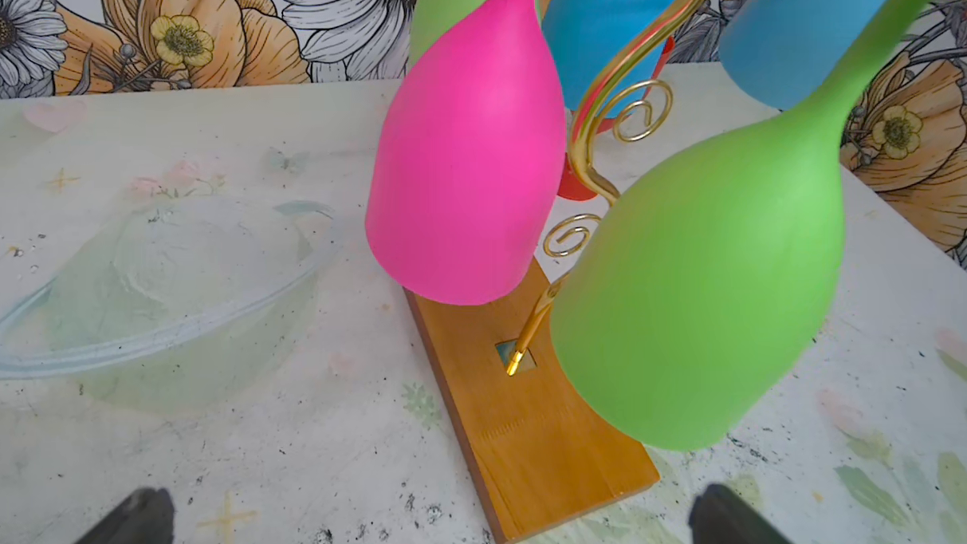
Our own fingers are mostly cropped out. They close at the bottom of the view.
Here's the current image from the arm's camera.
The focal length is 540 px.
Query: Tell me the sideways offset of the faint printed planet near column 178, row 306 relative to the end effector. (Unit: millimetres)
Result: 191 to the left
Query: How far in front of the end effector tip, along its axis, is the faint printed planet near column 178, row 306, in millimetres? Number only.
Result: 280
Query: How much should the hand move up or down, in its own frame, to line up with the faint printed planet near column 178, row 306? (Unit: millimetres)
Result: 156 down
